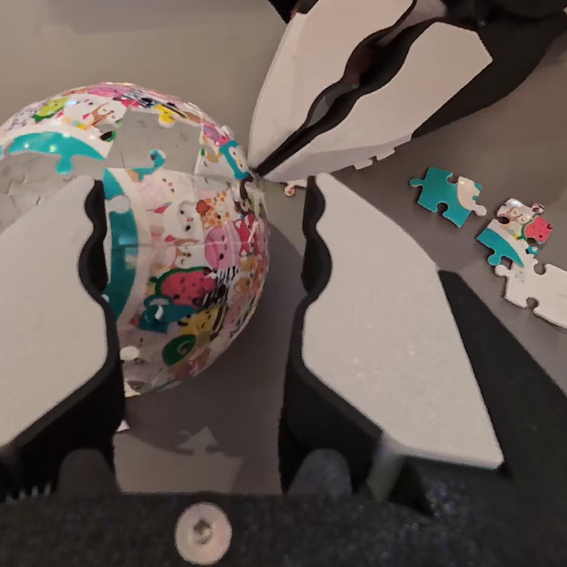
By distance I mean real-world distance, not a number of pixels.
range pixel <156, 412> to pixel <482, 516>	20 centimetres
closer to camera (pixel <393, 313> vs pixel <482, 516>)	pixel <482, 516>
camera-to-pixel <100, 203> distance	11 centimetres
larger camera distance pixel <265, 376> or pixel <285, 86>	pixel <265, 376>
range pixel <100, 203> to pixel <393, 313>	7 centimetres
